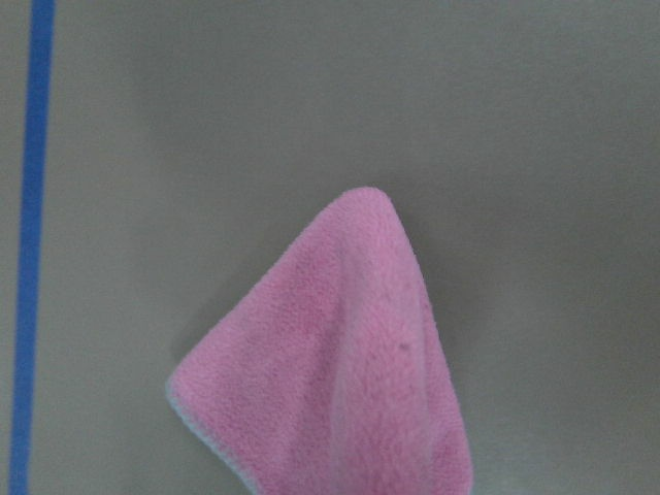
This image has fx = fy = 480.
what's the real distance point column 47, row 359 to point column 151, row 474 7.1 centimetres
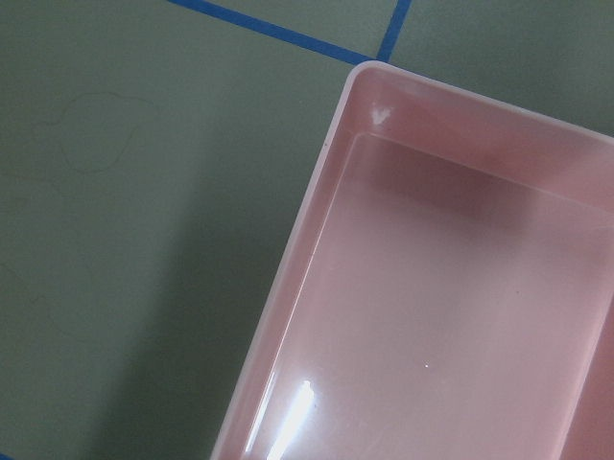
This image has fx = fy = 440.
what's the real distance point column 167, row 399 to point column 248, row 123 22.6 centimetres
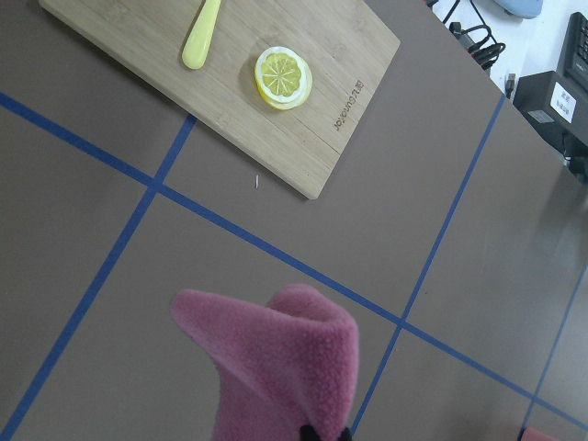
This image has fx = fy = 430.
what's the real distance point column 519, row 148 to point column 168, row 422 66.0 centimetres
